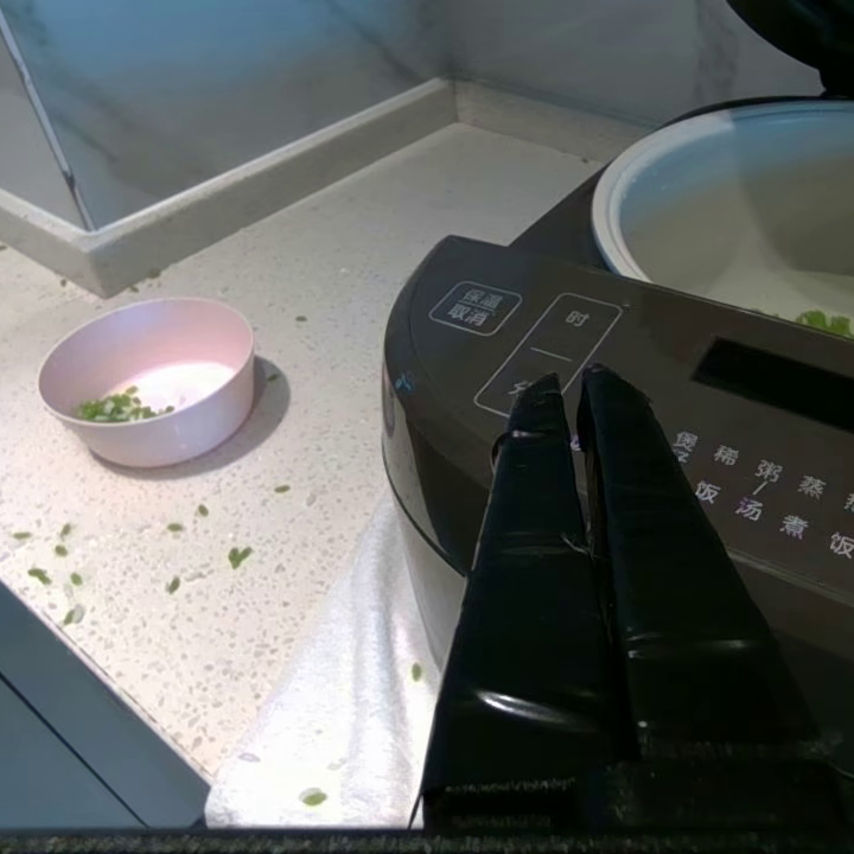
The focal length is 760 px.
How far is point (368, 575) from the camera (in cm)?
37.0
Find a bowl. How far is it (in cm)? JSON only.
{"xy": [152, 356], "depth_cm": 48.8}
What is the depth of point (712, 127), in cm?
35.6
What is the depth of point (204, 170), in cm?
59.9
